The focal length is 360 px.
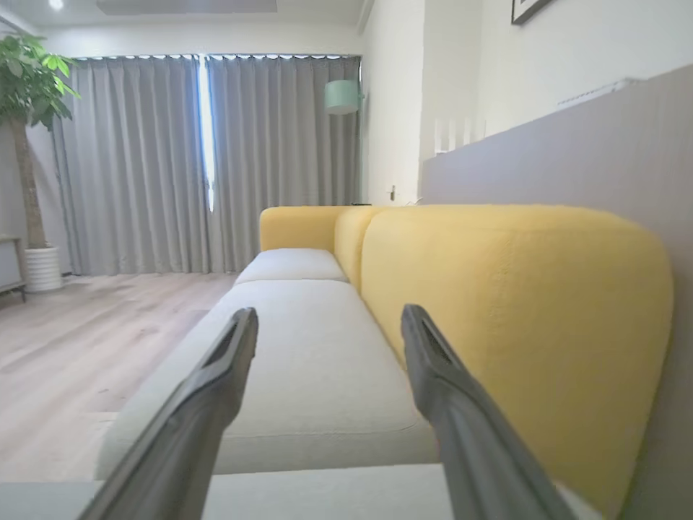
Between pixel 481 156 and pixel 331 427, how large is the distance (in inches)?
38.61

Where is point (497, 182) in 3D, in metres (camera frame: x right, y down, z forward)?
(0.437, -0.224, 1.081)

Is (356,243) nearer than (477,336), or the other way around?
(477,336)

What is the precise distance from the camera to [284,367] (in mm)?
678

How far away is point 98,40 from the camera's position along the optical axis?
10.404 feet

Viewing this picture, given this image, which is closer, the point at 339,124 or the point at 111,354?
the point at 111,354

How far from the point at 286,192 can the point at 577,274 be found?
10.761ft

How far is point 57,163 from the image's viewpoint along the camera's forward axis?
325.9 cm

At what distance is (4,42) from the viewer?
7.802 ft

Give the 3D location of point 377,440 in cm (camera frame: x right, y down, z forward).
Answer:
(4.9, 28.3, 54.0)

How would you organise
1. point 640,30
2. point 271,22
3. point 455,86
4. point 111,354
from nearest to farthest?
point 640,30
point 111,354
point 455,86
point 271,22

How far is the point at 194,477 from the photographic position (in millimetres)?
62

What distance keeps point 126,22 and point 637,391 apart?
4.28 m

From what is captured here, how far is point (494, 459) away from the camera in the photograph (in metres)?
0.06

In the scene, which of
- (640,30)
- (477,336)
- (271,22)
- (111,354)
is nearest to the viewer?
(477,336)

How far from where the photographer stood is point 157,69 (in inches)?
130.15

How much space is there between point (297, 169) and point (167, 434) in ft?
11.92

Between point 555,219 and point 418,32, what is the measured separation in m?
1.61

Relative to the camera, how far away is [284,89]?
11.329ft

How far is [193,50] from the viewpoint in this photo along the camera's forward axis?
10.774 ft

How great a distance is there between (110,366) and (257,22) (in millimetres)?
3226

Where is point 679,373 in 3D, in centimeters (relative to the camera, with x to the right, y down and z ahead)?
(48.8, 16.6, 51.7)

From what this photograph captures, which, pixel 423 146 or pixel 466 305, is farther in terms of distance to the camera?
pixel 423 146
